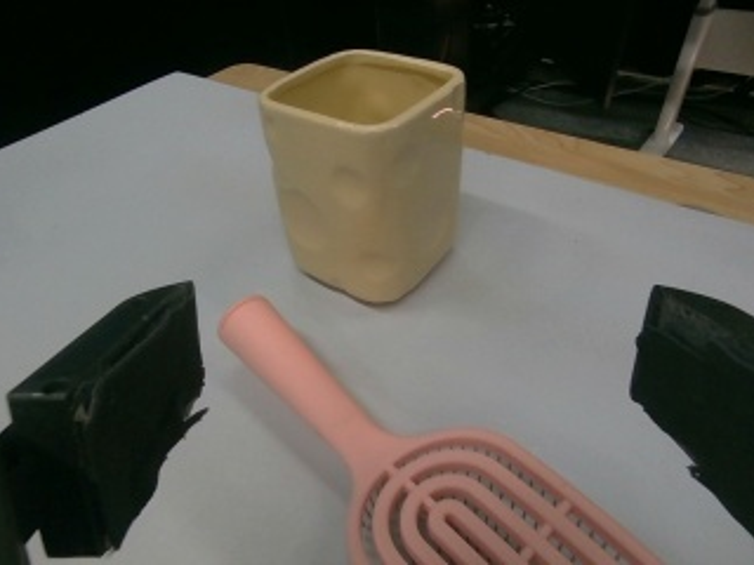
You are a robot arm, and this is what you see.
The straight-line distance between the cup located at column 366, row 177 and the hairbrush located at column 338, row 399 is 9.7 cm.
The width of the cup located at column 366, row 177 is 9.8 cm.
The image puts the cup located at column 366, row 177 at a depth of 22.7 cm.
